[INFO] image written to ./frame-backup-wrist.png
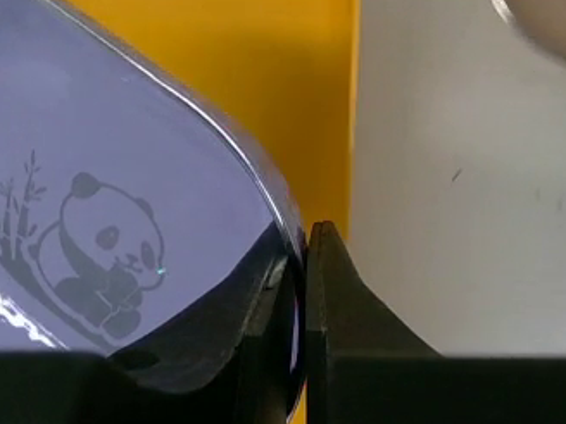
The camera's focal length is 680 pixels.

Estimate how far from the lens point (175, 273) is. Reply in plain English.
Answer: About 6.7 inches from the camera.
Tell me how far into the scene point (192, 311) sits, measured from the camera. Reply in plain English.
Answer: Looks like 3.7 inches.
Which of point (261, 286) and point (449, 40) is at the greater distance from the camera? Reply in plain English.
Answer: I think point (449, 40).
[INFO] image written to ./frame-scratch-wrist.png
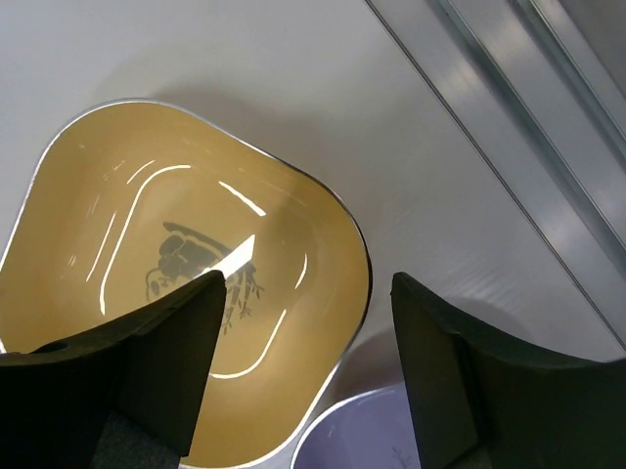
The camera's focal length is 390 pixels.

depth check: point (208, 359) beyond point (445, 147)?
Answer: No
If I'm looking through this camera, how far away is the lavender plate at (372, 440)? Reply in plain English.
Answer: Looks like 7.9 inches.
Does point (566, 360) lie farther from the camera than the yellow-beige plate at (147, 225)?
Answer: No
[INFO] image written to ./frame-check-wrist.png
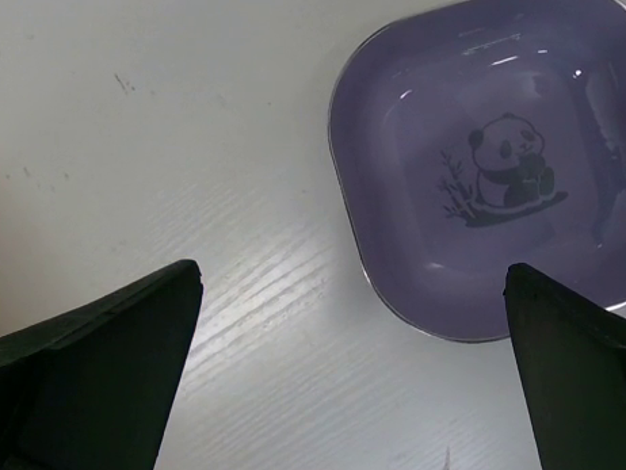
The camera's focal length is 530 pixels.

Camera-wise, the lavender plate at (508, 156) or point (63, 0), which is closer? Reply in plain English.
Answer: I'd say the lavender plate at (508, 156).
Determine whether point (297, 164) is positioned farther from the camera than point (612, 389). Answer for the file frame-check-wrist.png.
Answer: Yes
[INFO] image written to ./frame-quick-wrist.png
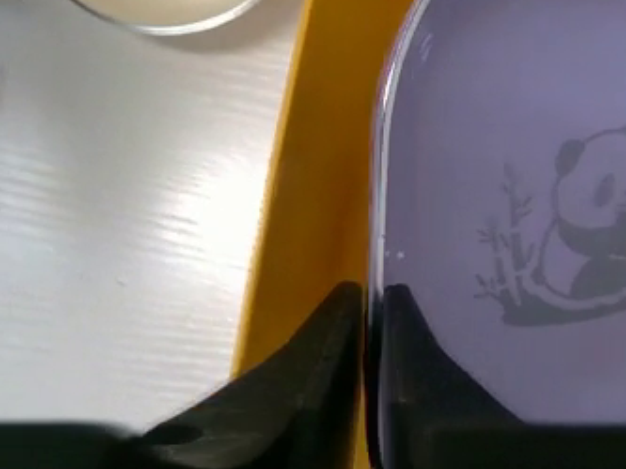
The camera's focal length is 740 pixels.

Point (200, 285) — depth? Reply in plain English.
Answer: Depth: 10.8 inches.
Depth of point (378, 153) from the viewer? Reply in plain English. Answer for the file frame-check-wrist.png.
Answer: Close to 10.2 inches.
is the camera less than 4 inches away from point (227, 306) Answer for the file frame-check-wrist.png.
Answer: No
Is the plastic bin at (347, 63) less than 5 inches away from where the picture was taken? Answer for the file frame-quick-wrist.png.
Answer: No
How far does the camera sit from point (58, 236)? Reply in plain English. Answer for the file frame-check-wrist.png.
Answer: Its depth is about 11.6 inches.
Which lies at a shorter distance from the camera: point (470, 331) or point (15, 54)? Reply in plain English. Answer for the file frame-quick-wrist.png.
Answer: Point (470, 331) sits closer.
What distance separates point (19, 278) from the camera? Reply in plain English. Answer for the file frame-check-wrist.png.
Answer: Estimated at 11.8 inches.
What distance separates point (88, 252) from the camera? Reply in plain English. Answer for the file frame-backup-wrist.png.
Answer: That's 7.0 inches.
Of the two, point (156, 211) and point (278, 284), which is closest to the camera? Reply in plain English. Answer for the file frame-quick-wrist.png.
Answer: I'd say point (278, 284).
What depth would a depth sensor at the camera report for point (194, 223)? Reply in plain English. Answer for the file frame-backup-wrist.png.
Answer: About 6.5 inches.
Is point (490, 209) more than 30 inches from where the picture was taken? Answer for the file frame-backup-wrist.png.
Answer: No
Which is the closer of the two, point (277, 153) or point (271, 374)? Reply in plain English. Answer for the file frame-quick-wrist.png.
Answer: Should be point (271, 374).
